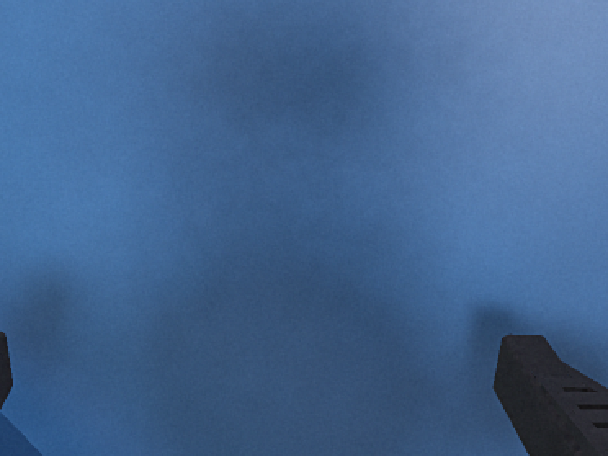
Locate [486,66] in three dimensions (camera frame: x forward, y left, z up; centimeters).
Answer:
(11.8, -3.4, 3.1)

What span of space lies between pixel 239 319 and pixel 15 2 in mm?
87

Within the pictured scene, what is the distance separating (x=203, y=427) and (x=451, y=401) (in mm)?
58

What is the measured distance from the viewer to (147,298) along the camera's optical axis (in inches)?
5.72

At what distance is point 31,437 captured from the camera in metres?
0.16

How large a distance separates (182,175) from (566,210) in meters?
0.08

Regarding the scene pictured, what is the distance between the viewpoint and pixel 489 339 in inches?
5.31

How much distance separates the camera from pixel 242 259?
0.14 metres

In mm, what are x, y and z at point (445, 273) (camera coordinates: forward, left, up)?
(132, -29, -9)

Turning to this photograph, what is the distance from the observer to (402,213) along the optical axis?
0.425 feet

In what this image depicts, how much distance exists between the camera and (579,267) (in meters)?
0.13

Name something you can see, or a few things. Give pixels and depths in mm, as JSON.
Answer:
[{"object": "tray", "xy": [277, 133], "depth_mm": 128}]

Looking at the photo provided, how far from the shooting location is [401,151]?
0.412 feet

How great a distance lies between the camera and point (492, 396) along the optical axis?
139 millimetres
